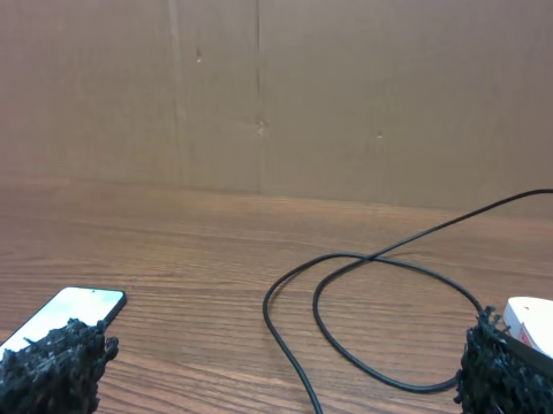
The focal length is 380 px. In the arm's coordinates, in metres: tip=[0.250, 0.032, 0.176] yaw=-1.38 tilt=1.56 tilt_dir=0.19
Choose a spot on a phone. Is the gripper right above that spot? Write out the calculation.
Phone: at (91, 305)
Going straight down, the gripper lands: below the picture
Gap right in the picture ≈ -0.198 m
Gap up in the picture ≈ 0.225 m
Picture right, in the arm's axes = (cos(yaw), sin(yaw)) = (cos(-1.38), sin(-1.38)) = (0.190, -0.982)
Picture up, in the arm's axes = (-sin(yaw), cos(yaw)) = (0.982, 0.190)
Move = gap right × picture right + gap up × picture up = -0.198 × (0.190, -0.982) + 0.225 × (0.982, 0.190) = (0.183, 0.237) m
New position = tip + move = (0.250, 0.032) + (0.183, 0.237) = (0.433, 0.269) m
Length of the move = √(0.183² + 0.237²) = 0.299 m
Lined up (within 0.02 m)? 0.299 ≥ 0.02, so no
